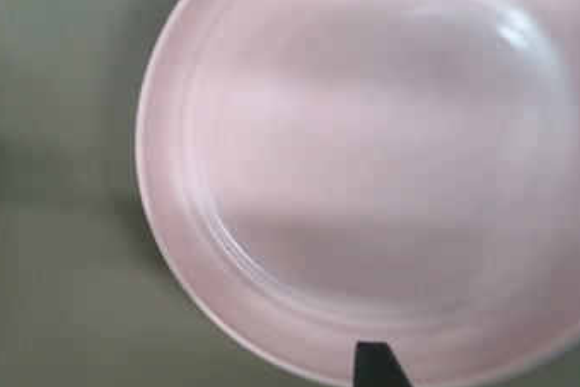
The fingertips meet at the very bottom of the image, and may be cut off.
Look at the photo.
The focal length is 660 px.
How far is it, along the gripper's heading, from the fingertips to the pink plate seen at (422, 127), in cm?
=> About 10.0 centimetres along the axis.
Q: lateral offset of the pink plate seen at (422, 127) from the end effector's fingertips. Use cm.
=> It's 9.7 centimetres to the right.
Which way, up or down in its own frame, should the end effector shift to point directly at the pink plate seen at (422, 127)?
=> It's up.
